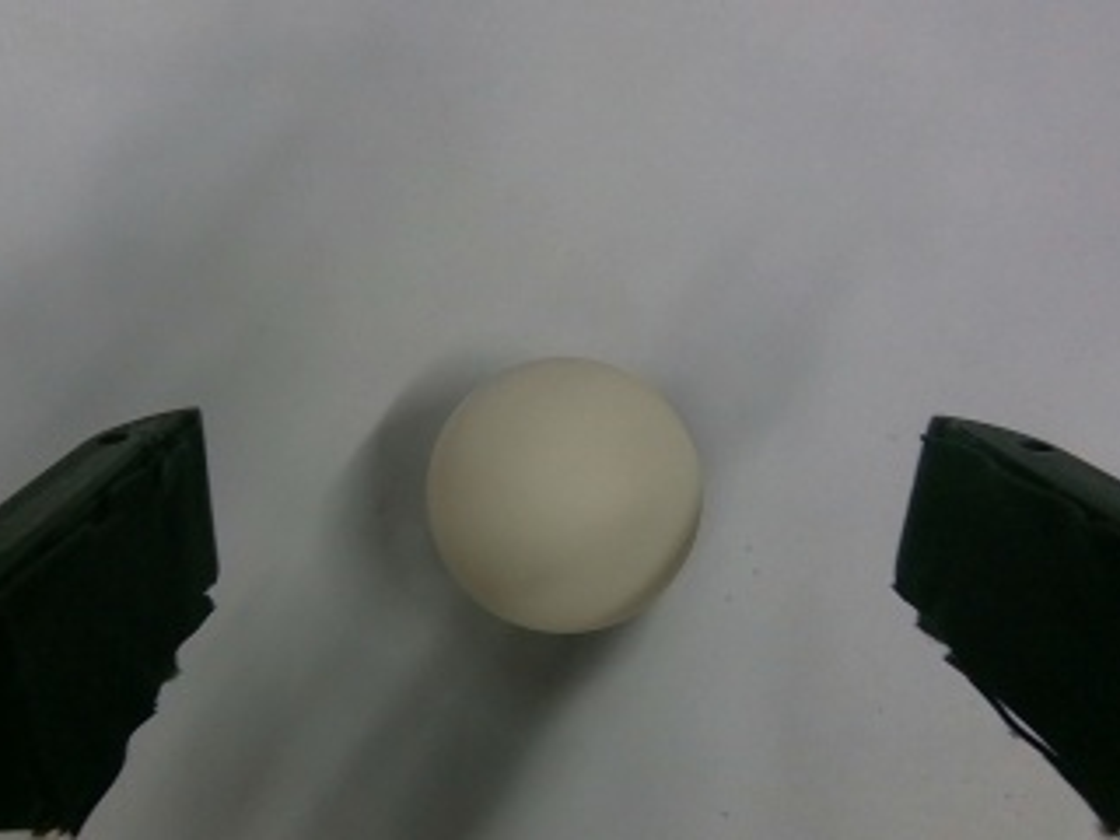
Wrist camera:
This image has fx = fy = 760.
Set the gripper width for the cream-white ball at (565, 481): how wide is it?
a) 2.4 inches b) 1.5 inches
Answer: b
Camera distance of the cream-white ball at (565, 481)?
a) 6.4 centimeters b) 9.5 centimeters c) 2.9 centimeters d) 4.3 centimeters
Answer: b
